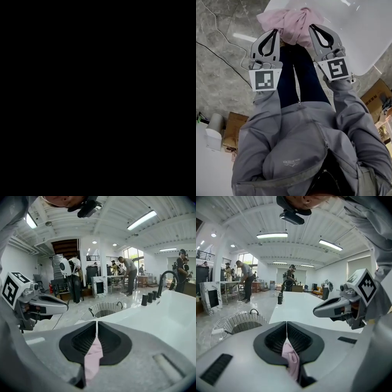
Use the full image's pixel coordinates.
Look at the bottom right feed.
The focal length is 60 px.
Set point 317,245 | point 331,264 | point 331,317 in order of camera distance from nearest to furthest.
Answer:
1. point 331,317
2. point 317,245
3. point 331,264

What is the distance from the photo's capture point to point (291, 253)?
351.0 centimetres

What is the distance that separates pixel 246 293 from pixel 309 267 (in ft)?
17.774

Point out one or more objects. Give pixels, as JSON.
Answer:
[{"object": "basket", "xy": [234, 320]}]

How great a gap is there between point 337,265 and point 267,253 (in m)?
4.992

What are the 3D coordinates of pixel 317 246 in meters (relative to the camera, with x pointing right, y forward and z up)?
(1.297, 2.461, 2.441)

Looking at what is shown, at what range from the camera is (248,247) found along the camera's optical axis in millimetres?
2013

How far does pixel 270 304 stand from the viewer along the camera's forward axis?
1.955 meters

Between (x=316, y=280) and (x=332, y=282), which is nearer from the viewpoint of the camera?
(x=332, y=282)

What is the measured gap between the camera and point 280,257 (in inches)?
158.02

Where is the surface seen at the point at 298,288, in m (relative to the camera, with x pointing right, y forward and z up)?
(0.189, 2.453, 0.251)

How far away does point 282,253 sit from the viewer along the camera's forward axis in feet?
11.299

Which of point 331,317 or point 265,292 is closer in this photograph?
point 331,317

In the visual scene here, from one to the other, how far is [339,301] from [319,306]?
6.1 cm

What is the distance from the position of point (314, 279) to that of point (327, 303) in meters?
5.864

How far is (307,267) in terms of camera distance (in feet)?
17.232

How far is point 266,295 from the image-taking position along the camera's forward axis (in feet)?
10.486

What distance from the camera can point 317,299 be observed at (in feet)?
3.248
